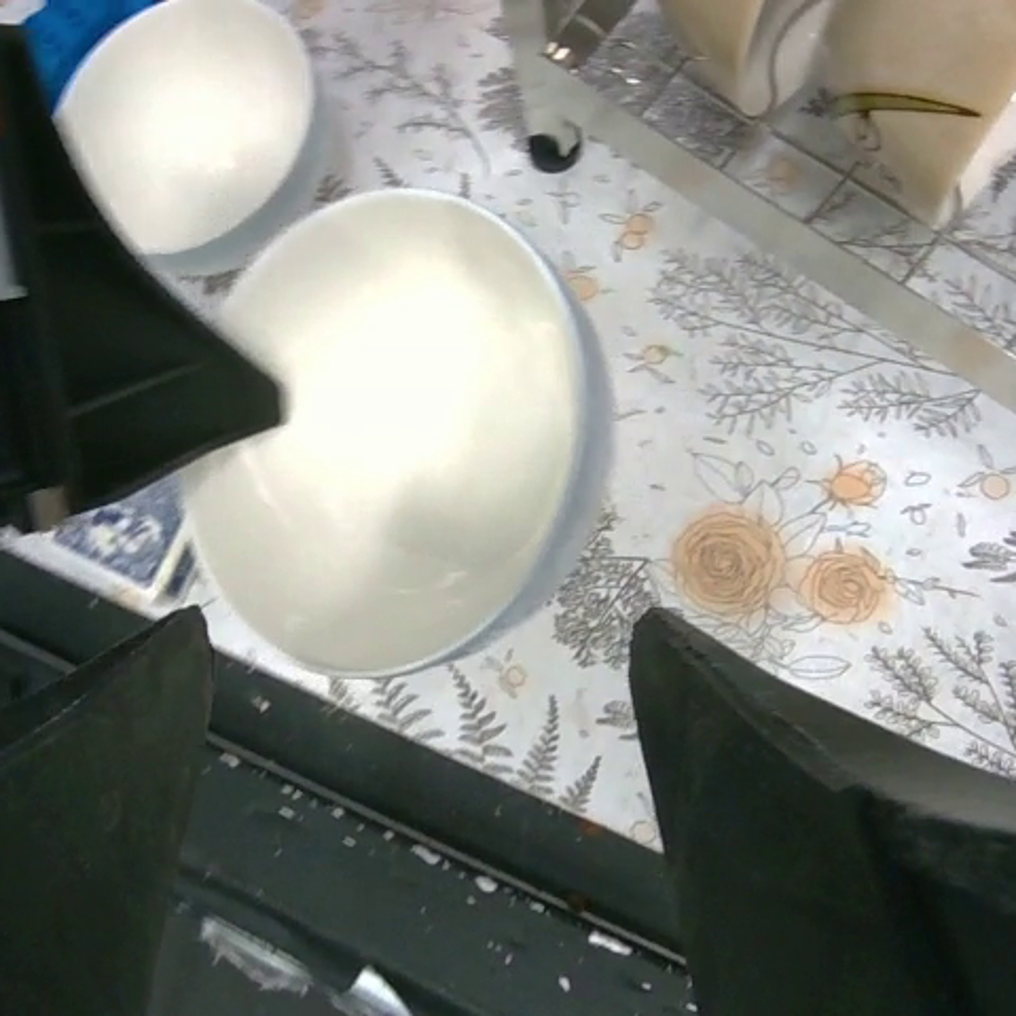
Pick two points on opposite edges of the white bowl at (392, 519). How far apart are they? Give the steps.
True size ≈ 11.7 cm
Edges: (352, 675), (457, 200)
Size in the image = √((457 − 352)² + (675 − 200)²) = 486 px
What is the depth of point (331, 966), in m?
0.346
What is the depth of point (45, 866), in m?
0.087
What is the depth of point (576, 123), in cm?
35.1
